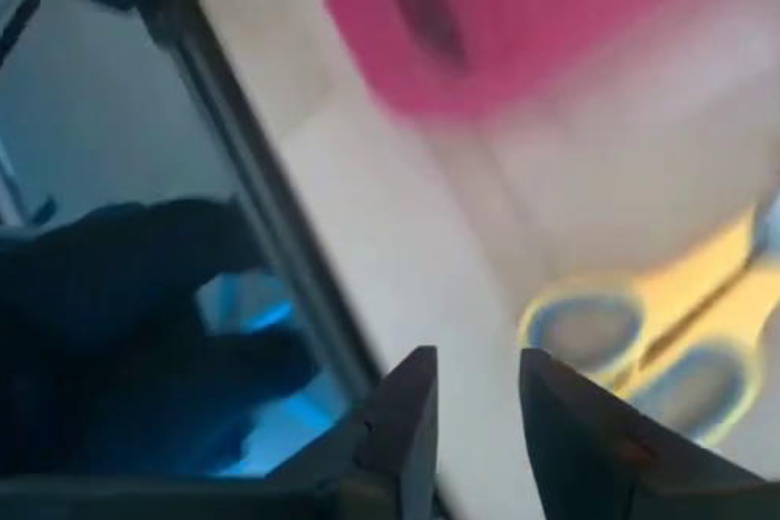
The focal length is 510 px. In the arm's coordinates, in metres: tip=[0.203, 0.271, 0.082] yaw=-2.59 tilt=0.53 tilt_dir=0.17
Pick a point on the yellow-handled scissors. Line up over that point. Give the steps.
Yellow-handled scissors: at (650, 337)
Going straight down, the gripper lands at: (576, 301)
Gap right in the picture ≈ 0.026 m
Gap up in the picture ≈ -0.009 m
Picture right, in the arm's axes = (cos(yaw), sin(yaw)) = (cos(-2.59), sin(-2.59)) = (-0.852, -0.524)
Picture up, in the arm's axes = (-sin(yaw), cos(yaw)) = (0.524, -0.852)
Move = gap right × picture right + gap up × picture up = 0.026 × (-0.852, -0.524) + (-0.009) × (0.524, -0.852) = (-0.027, -0.006) m
New position = tip + move = (0.203, 0.271) + (-0.027, -0.006) = (0.176, 0.265) m
Distance to move = √((-0.027)² + (-0.006)²) = 0.028 m
Lined up before moving (within 0.02 m)? 0.028 ≥ 0.02, so no
